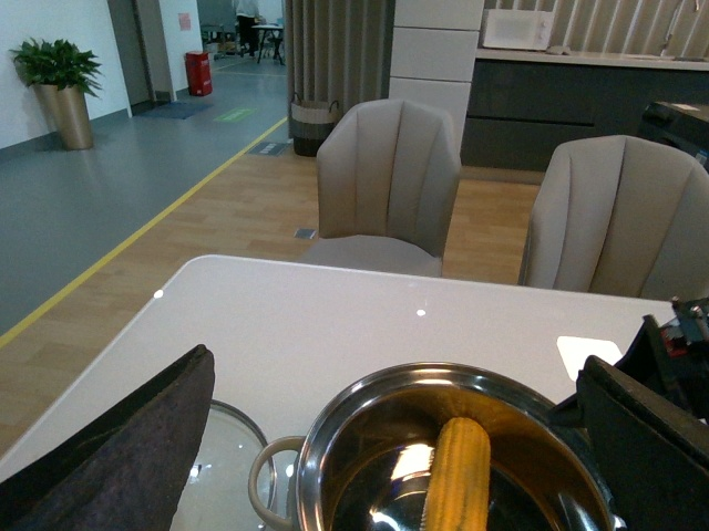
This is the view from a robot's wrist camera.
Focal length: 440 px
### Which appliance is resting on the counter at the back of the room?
A white microwave

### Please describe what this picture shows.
The picture shows a white table with a metal pot containing a corn cob and a glass lid beside it, viewed between dark gripper fingers, with two upholstered chairs, a kitchen counter and a corridor with a potted plant in the background.

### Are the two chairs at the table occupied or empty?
Both chairs are empty.

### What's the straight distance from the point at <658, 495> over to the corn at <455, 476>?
291 mm

